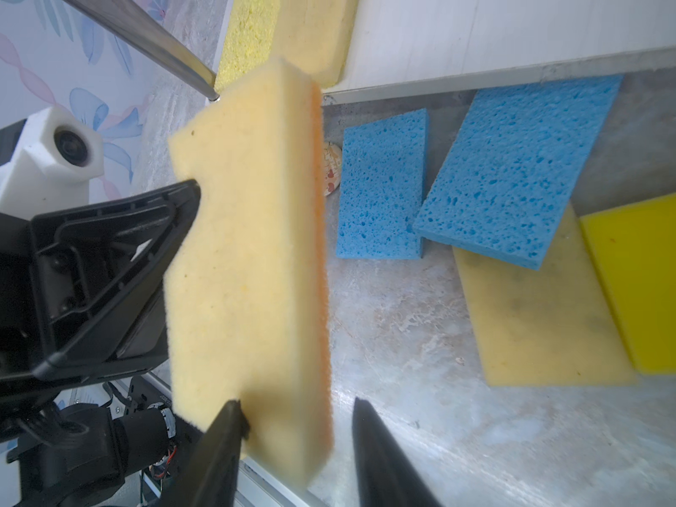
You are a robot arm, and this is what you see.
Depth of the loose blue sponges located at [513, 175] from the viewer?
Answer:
Approximately 20.0 cm
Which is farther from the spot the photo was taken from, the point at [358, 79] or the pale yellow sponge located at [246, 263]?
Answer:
The point at [358, 79]
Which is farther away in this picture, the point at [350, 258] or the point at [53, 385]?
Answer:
The point at [350, 258]
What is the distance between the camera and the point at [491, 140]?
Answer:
Approximately 21.6 cm
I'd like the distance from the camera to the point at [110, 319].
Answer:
Approximately 10.0 cm
